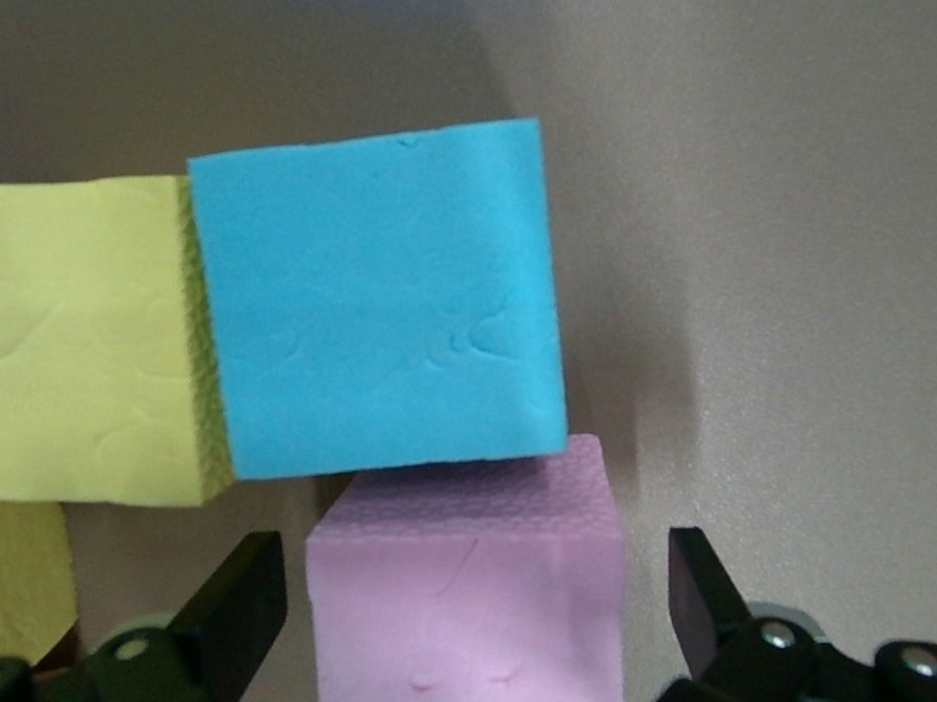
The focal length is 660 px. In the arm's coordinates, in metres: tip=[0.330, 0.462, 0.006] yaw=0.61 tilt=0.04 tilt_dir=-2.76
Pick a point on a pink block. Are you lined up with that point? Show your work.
Pink block: pixel (468, 584)
Going straight down, the gripper lands at: (477, 537)
Offset right in the image ≈ 0.003 m
Offset up in the image ≈ 0.014 m (measured in the arm's xy plane; from this camera angle, the point appears below the landing spot)
Image right, in the arm's axes = (cos(yaw), sin(yaw)) = (cos(0.61), sin(0.61)) = (0.820, 0.573)
Image up, in the arm's axes = (-sin(yaw), cos(yaw)) = (-0.573, 0.820)
Move = offset right × image right + offset up × image up = 0.003 × (0.820, 0.573) + 0.014 × (-0.573, 0.820) = (-0.006, 0.013) m
Goal = tip + move = (0.330, 0.462) + (-0.006, 0.013) = (0.324, 0.475) m
Distance to move = √((-0.006)² + 0.013²) = 0.014 m
Lined up (within 0.02 m)? 0.014 < 0.02, so yes
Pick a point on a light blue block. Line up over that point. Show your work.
Light blue block: pixel (373, 297)
Going straight down, the gripper lands at: (477, 537)
Offset right in the image ≈ -0.012 m
Offset up in the image ≈ 0.065 m
Image right, in the arm's axes = (cos(yaw), sin(yaw)) = (cos(0.61), sin(0.61)) = (0.820, 0.573)
Image up, in the arm's axes = (-sin(yaw), cos(yaw)) = (-0.573, 0.820)
Move = offset right × image right + offset up × image up = -0.012 × (0.820, 0.573) + 0.065 × (-0.573, 0.820) = (-0.047, 0.046) m
Goal = tip + move = (0.330, 0.462) + (-0.047, 0.046) = (0.283, 0.508) m
Distance to move = √((-0.047)² + 0.046²) = 0.066 m
Already lined up (within 0.02 m)? 0.066 ≥ 0.02, so no
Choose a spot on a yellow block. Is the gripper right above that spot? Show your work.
Yellow block: pixel (78, 338)
Going straight down, the gripper lands at: (477, 537)
Offset right in the image ≈ -0.064 m
Offset up in the image ≈ 0.059 m
Image right, in the arm's axes = (cos(yaw), sin(yaw)) = (cos(0.61), sin(0.61)) = (0.820, 0.573)
Image up, in the arm's axes = (-sin(yaw), cos(yaw)) = (-0.573, 0.820)
Move = offset right × image right + offset up × image up = -0.064 × (0.820, 0.573) + 0.059 × (-0.573, 0.820) = (-0.086, 0.012) m
Goal = tip + move = (0.330, 0.462) + (-0.086, 0.012) = (0.244, 0.474) m
Distance to move = √((-0.086)² + 0.012²) = 0.087 m
Lined up (within 0.02 m)? 0.087 ≥ 0.02, so no
